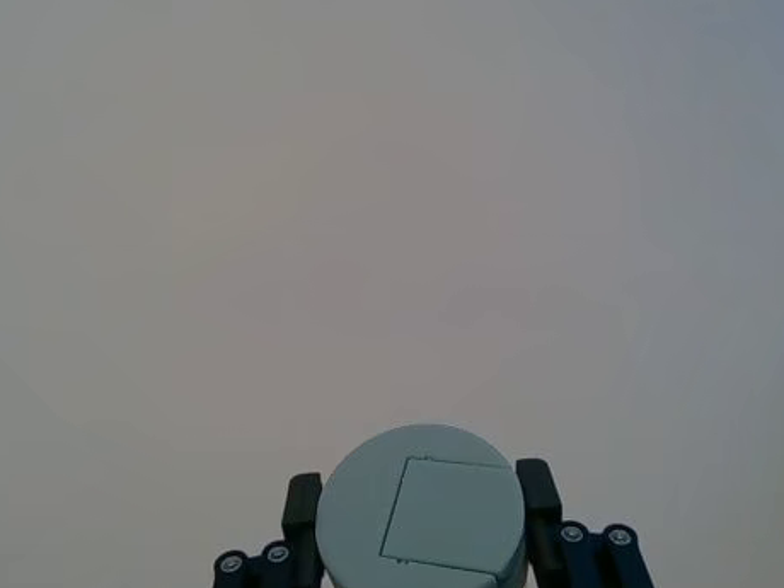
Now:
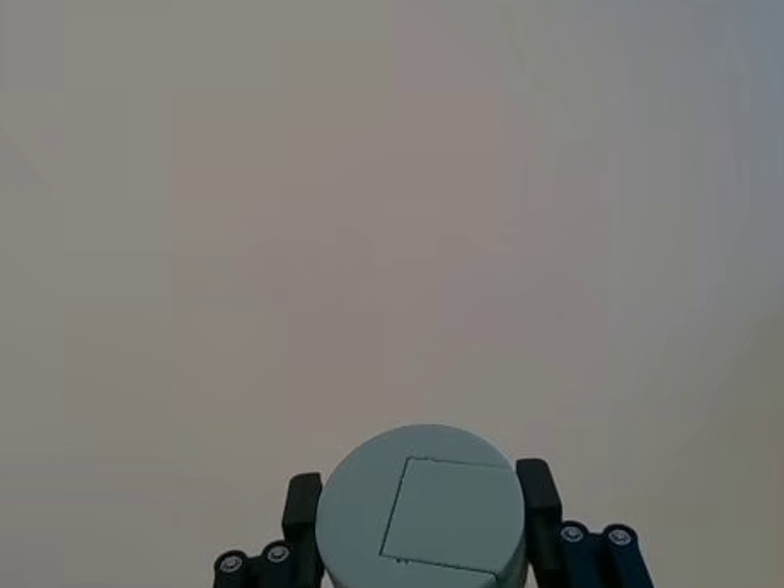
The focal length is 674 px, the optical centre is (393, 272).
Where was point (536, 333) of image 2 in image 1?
[601, 400]
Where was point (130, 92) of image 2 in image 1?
[216, 214]
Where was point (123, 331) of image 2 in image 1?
[220, 425]
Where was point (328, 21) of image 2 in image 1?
[381, 133]
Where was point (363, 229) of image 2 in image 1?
[428, 315]
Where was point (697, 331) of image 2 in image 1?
[768, 387]
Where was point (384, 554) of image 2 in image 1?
moved
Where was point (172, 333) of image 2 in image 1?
[263, 424]
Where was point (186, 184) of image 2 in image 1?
[268, 289]
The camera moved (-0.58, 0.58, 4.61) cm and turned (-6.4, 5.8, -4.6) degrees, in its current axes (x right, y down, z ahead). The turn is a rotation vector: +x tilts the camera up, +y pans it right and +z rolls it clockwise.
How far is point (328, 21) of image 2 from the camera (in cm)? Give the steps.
In image 1: (381, 133)
Lens distortion: small
With the camera's turn undone = (381, 133) rotated by (6.4, -5.8, 4.6) degrees = (326, 48)
Disparity in y = 48 − 21 = 27 px
Pixels from centre = 48 − 272 = -224 px
Depth = (focal length × move down − pixels from centre × move ahead) ÷ disparity = (674 × 0.58 − (-224) × 4.61) ÷ 27 = (390.92 − (-1032.64)) ÷ 27 = 1423.56 ÷ 27 = 52.7 cm
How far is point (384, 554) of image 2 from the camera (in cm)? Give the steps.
In image 1: it moved, so can't triangulate
Depth ≈ 16.4 cm
